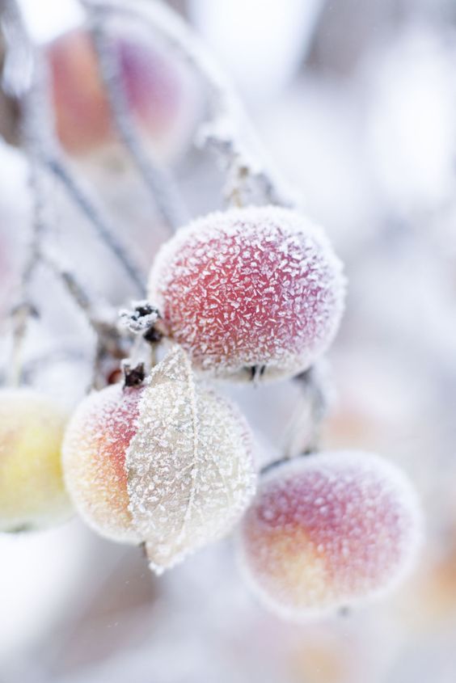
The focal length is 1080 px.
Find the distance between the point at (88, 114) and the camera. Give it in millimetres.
About 210 mm

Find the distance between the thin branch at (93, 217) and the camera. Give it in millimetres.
About 156 mm

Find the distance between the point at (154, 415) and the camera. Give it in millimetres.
About 115 mm

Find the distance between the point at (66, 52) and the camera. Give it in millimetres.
About 207 mm

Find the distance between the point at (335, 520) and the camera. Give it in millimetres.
About 136 mm

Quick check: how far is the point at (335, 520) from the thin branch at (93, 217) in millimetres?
About 56 mm

